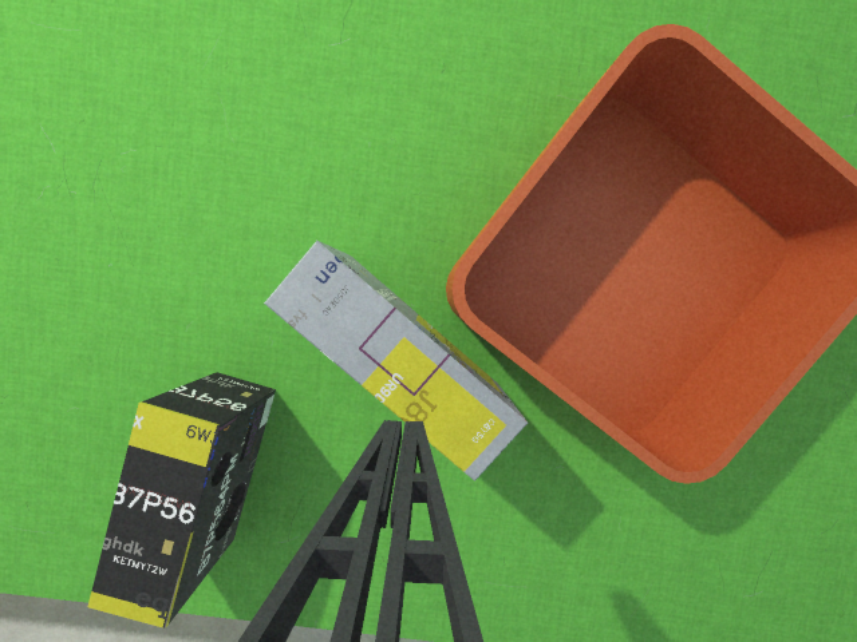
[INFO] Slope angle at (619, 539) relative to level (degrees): 0
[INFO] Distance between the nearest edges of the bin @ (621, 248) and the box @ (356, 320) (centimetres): 1.6
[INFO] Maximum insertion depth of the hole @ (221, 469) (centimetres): 0.5
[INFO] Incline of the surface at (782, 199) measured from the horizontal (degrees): 90
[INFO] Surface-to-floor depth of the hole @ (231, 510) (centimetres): 0.7
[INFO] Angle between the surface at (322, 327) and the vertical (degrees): 90
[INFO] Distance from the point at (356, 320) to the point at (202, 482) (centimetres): 11.5
